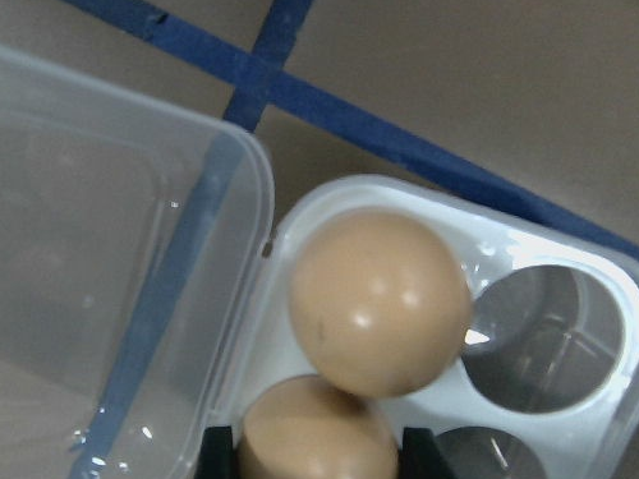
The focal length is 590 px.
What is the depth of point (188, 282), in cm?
18.1
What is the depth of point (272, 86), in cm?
16.9
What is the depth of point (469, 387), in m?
0.152
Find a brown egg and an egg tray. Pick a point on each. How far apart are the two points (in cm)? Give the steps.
Brown egg: at (316, 452), depth: about 13.0 cm
Egg tray: at (534, 446), depth: about 15.5 cm
Difference in the image plane: about 6.0 cm
Depth difference = 15.5 - 13.0 = 2.5 cm
Distance = sqrt(difference in the image plane^2 + depth difference^2) = sqrt(6.0^2 + 2.5^2) = 6.5 cm
